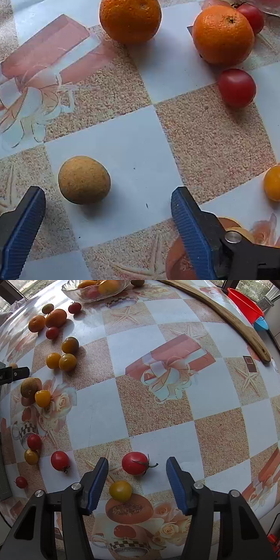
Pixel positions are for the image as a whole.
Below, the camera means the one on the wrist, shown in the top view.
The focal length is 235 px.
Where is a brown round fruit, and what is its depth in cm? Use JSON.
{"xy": [84, 179], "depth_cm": 10.7}
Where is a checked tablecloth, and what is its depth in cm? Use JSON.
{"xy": [136, 81], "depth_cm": 13.6}
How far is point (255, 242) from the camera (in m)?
0.113
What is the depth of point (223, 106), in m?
0.130
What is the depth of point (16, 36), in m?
0.146
